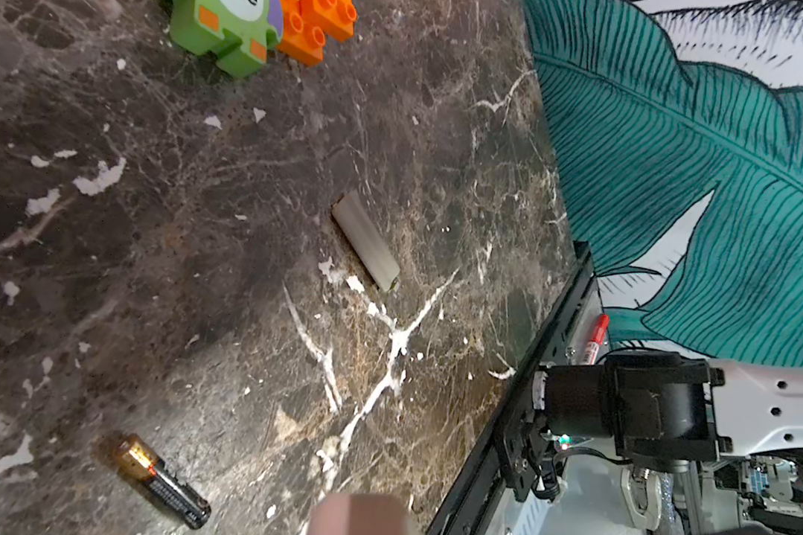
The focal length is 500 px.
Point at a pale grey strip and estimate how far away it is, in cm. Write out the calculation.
Location: (364, 239)
Edge pixels: (339, 198), (392, 288)
Apparent size = sqrt((392 - 339)**2 + (288 - 198)**2) = 104 px
Actual size ~ 6.0 cm
Depth = focal length * actual size / apparent size = 500 * 6.0 / 104 = 28.8 cm
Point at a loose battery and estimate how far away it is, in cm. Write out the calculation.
Location: (163, 481)
Edge pixels: (120, 443), (204, 524)
Apparent size = sqrt((204 - 120)**2 + (524 - 443)**2) = 117 px
Actual size ~ 4.4 cm
Depth = focal length * actual size / apparent size = 500 * 4.4 / 117 = 18.8 cm
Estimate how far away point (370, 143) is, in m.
0.316
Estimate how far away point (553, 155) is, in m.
0.617
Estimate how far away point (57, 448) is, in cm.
16.1
